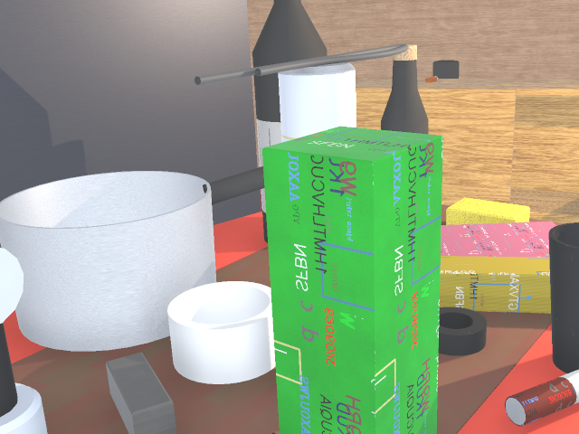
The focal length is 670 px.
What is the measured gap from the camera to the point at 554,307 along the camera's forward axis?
0.515 metres

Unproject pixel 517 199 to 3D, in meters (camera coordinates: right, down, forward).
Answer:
(0.586, -0.045, 1.696)

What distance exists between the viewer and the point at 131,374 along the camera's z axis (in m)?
0.492

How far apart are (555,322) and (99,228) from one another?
0.374 meters

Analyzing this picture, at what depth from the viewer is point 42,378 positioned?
21.76 inches

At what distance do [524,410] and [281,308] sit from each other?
0.192m

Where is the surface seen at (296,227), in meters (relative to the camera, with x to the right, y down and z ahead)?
(0.004, 0.006, 0.363)

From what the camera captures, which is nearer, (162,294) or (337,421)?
(337,421)

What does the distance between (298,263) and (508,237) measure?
43.4cm

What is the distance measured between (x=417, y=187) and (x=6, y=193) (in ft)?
2.231

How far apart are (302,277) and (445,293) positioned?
29.5cm

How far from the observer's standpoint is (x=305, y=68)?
0.437m

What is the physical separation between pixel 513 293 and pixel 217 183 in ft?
1.003

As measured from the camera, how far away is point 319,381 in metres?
0.383

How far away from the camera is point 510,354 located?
54.8cm

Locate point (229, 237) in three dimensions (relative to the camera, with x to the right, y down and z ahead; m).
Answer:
(-0.078, 0.026, 0.871)

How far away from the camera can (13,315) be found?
0.676m

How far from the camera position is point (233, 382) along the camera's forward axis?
530 millimetres

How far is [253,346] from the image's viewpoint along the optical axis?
0.527 meters
